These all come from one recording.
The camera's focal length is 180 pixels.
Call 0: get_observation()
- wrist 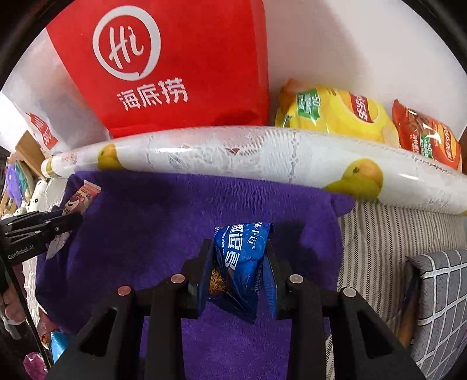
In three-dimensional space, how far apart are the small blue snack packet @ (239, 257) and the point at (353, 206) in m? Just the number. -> 0.10
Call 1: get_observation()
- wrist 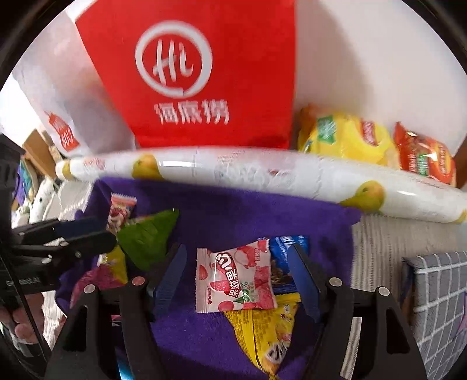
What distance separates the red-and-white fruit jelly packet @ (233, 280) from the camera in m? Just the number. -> 0.15
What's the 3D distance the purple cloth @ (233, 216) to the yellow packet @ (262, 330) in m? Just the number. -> 0.12
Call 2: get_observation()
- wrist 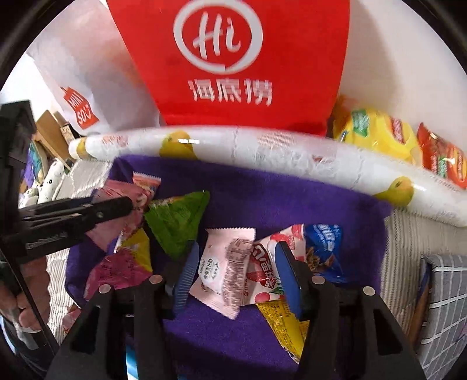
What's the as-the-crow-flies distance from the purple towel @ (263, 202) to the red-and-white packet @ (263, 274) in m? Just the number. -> 0.08
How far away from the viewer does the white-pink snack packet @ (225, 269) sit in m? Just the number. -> 0.14
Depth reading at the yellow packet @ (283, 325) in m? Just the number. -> 0.11
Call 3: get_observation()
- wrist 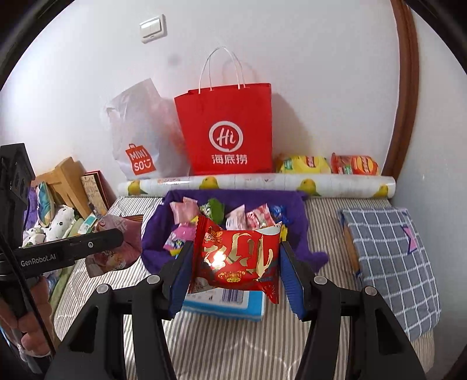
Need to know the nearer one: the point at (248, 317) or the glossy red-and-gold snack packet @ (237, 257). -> glossy red-and-gold snack packet @ (237, 257)
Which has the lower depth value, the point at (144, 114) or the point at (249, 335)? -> point at (249, 335)
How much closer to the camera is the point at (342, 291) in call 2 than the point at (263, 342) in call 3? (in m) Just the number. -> 0.15
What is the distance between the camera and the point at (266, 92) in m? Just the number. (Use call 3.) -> 0.34
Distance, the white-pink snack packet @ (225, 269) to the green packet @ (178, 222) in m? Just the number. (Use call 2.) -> 0.06
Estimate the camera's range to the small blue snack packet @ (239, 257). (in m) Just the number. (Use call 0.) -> 0.10
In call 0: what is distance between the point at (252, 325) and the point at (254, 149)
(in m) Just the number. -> 0.14
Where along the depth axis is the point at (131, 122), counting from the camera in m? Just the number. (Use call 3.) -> 0.37
